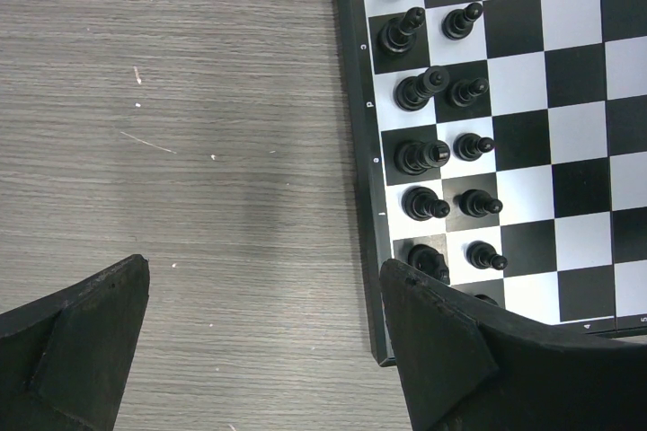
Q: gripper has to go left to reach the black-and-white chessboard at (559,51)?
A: no
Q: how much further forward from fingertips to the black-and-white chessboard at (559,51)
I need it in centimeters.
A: 12.5cm
